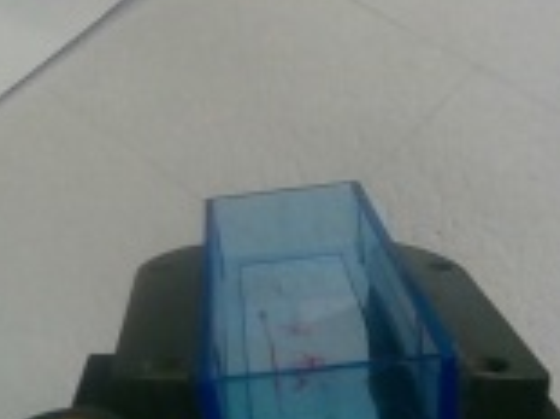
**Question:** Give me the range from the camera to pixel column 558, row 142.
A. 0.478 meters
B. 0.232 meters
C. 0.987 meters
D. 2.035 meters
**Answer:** B.

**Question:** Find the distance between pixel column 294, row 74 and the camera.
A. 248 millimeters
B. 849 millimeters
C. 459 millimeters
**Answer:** A.

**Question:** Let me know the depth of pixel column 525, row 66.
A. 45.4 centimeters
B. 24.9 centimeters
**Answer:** B.

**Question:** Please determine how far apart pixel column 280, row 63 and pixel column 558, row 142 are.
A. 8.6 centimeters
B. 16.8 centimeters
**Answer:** A.

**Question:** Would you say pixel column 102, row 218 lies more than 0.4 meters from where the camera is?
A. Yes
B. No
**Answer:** B.

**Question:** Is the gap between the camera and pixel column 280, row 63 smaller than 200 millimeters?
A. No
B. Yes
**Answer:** A.

